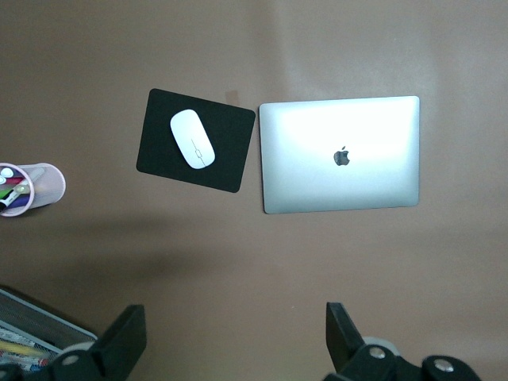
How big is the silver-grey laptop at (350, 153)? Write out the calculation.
Actual span ≈ 29.8 cm
Endpoints: (262, 158), (418, 150)
Span in the image = √((418 - 262)² + (158 - 150)²) = 156 px
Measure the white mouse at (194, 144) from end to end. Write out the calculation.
Actual span ≈ 11.0 cm
Endpoints: (180, 112), (204, 167)
Span in the image = √((204 - 180)² + (167 - 112)²) = 60 px
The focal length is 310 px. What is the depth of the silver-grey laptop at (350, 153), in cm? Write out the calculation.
Distance from the camera = focal length × actual span / span in the image = 310 × 29.8 / 156 = 59.2 cm
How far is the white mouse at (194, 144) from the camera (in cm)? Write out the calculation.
Distance from the camera = focal length × actual span / span in the image = 310 × 11.0 / 60 = 56.8 cm
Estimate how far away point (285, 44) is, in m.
0.568
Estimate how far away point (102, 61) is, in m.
0.574
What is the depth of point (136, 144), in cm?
59.2
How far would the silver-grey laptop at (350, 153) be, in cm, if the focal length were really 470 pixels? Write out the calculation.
Distance from the camera = focal length × actual span / span in the image = 470 × 29.8 / 156 = 89.8 cm
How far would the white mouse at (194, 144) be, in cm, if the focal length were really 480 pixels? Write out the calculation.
Distance from the camera = focal length × actual span / span in the image = 480 × 11.0 / 60 = 88.0 cm
